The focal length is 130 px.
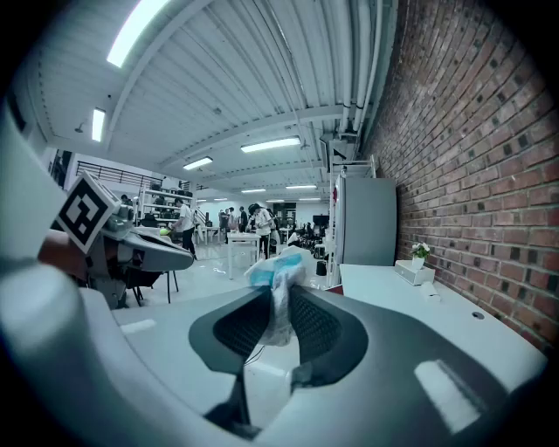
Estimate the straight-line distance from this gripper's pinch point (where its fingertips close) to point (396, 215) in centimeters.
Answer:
141.2

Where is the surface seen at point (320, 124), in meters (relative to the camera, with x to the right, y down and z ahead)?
(0.726, -1.800, 2.063)

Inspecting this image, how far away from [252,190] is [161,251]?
14.098ft

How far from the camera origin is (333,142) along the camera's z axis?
2.12 meters

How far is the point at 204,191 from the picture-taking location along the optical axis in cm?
446.1

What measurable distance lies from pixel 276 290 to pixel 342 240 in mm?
1159

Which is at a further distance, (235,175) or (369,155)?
(235,175)

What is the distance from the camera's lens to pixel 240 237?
2157 millimetres

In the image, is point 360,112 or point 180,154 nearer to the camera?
point 360,112

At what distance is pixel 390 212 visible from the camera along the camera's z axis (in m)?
0.98

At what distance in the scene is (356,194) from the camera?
1.08m

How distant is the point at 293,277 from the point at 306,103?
95.36 inches

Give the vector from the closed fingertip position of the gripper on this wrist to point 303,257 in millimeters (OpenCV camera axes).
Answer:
(26, -21, 6)

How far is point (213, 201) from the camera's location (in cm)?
449.6

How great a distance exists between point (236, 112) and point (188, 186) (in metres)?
3.57

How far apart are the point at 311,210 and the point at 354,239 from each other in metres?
3.45

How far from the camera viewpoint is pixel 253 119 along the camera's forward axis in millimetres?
2009

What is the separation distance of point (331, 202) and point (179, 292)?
8.141 feet

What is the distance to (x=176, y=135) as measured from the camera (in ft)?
7.07

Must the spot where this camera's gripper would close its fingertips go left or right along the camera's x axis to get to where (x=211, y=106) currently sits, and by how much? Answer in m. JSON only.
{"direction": "left", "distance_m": 1.147}

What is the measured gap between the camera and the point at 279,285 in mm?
101

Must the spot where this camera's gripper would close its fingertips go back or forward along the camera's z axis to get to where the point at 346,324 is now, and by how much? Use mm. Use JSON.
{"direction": "back", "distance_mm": 54}

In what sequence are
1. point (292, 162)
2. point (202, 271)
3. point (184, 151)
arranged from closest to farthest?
point (202, 271) → point (184, 151) → point (292, 162)

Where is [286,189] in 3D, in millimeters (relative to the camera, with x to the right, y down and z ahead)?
(146, -1065, 4337)

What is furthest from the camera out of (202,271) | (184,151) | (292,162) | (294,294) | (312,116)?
(292,162)

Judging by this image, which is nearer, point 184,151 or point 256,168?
point 184,151

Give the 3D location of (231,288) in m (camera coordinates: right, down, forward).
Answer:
(-0.763, 1.028, 1.827)
